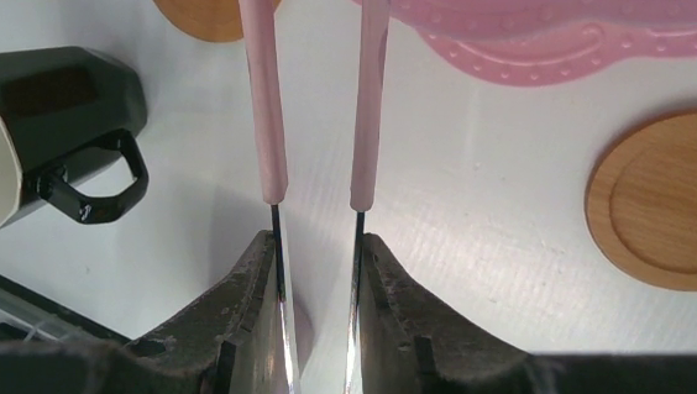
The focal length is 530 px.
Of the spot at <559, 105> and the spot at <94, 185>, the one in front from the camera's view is the spot at <559, 105>.
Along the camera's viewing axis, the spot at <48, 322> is 44.8cm out.
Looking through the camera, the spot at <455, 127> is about 27.3cm away.
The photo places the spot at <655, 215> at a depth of 25.5cm.
